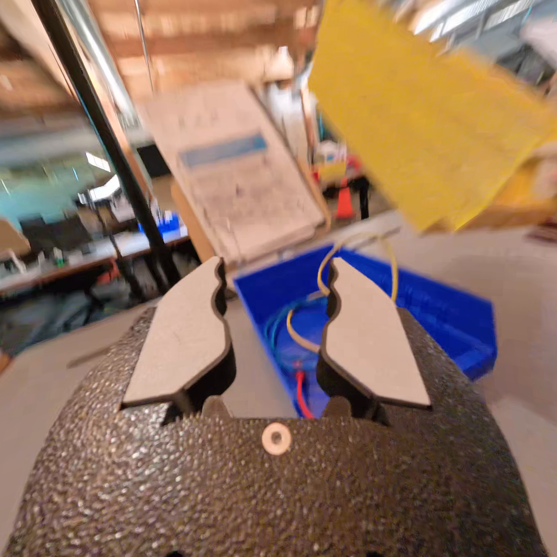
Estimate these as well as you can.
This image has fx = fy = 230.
Tell me how far it is between the printed sheet at (235, 177) and the surface at (421, 206).

0.427 m

What depth would a depth sensor at the camera report for the printed sheet at (235, 177)?

0.532 m

Measure the straight-line distance from the blue bin at (422, 304) to the black pole at (120, 168).

0.866 m

Of the two, the black pole at (120, 168) and the blue bin at (422, 304), which is closest to the camera?

The blue bin

Distance of the surface at (23, 32) from the lens?

2.509 m

